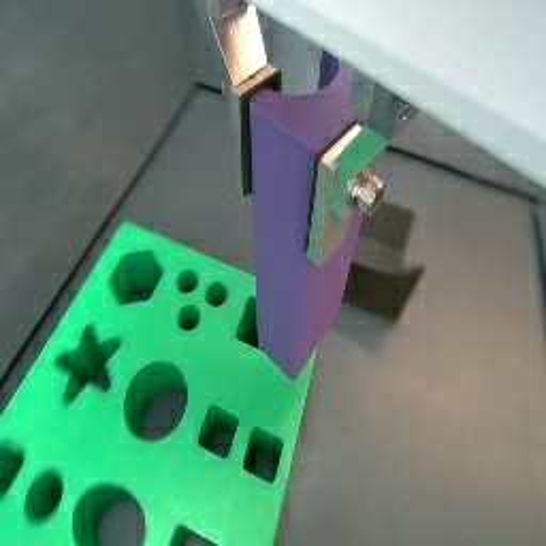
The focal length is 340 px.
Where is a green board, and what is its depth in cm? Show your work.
Position in the image: (118, 395)
Edges: (27, 375), (297, 435)
Size in the image = sqrt((297 - 27)**2 + (435 - 375)**2) = 277 px
Actual size ~ 23.4 cm
Distance from the camera = focal length * actual size / size in the image = 340 * 23.4 / 277 = 28.7 cm
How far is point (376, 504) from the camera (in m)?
0.29
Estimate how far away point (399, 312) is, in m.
0.37
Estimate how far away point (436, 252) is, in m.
0.43
